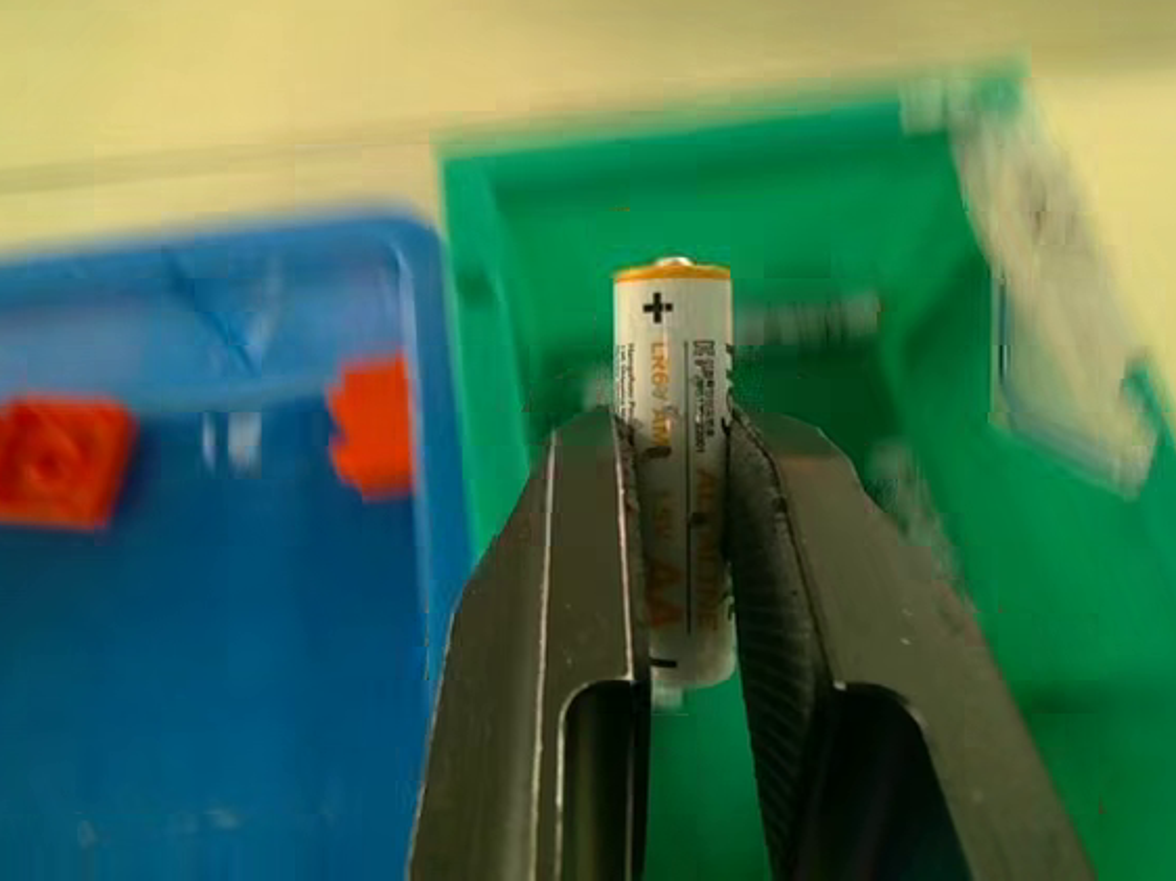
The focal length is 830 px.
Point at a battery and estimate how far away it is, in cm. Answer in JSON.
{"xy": [672, 304], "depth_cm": 8.9}
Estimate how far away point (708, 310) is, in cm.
9.0
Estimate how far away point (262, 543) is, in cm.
20.7
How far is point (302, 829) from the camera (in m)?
0.182
